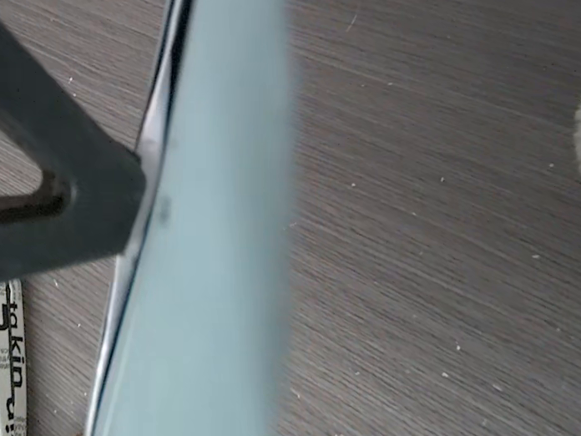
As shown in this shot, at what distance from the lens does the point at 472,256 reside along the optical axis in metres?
0.336

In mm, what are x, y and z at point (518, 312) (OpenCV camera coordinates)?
(102, 41, 328)

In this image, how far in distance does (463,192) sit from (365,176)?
0.048 meters

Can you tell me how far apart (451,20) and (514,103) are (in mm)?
59

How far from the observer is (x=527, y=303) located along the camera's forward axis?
0.329 meters

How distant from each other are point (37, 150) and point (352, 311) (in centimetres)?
26.7

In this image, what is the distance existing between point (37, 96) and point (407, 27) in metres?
0.329

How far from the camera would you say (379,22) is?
1.228 ft

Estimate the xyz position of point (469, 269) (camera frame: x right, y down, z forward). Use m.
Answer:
(0.083, 0.023, 0.334)

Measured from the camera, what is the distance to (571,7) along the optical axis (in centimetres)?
37.1

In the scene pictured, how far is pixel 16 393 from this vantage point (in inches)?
11.68

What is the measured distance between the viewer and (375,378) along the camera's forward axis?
321mm

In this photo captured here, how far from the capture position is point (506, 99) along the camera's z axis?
358 mm

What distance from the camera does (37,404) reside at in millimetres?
318

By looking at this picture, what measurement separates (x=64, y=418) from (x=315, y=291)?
160 millimetres

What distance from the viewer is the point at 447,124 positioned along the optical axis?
1.164 ft

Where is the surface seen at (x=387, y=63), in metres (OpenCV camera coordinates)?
(0.053, -0.087, 0.367)
